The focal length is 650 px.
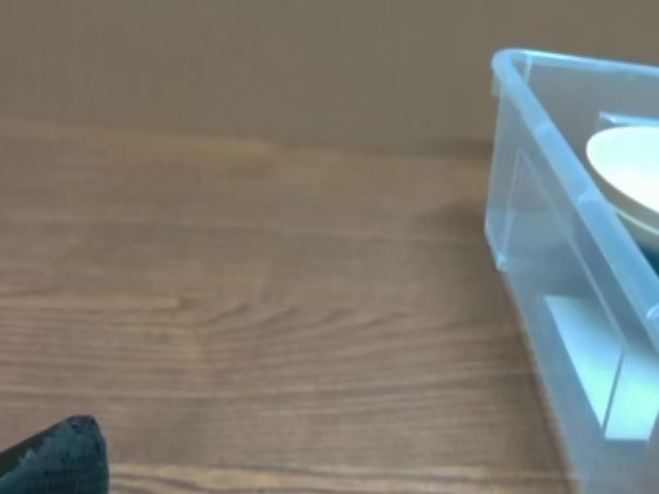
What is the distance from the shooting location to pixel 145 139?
1.966 ft

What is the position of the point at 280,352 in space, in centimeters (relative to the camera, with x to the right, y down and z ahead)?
(-2.6, 5.9, 37.1)

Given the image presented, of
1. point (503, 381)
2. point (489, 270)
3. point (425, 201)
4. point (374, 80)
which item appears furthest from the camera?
point (374, 80)

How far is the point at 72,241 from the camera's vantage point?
17.91 inches

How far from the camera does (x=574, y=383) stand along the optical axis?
297 mm

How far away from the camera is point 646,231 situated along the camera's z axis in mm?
341

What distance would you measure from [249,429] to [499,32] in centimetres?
41.1

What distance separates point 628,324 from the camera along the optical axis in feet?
0.717

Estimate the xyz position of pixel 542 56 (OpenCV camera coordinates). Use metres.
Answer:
(0.157, -0.141, 0.453)

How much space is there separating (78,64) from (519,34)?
390 mm

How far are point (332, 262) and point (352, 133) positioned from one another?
0.206 meters

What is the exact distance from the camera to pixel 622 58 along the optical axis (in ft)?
1.842

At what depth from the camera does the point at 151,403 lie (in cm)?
33.5

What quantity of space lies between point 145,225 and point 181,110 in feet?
0.580

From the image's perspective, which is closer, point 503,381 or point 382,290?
point 503,381

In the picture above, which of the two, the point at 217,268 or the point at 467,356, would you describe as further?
the point at 217,268

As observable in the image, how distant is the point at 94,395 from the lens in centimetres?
33.9

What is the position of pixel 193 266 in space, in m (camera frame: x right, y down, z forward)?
(-0.086, 0.012, 0.436)

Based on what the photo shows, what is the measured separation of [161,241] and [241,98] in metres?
0.197

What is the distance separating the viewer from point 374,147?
2.043ft

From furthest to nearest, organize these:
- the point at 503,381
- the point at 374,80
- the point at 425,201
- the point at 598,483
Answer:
the point at 374,80, the point at 425,201, the point at 503,381, the point at 598,483

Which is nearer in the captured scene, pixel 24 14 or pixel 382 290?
pixel 382 290

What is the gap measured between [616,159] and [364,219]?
19.3 centimetres
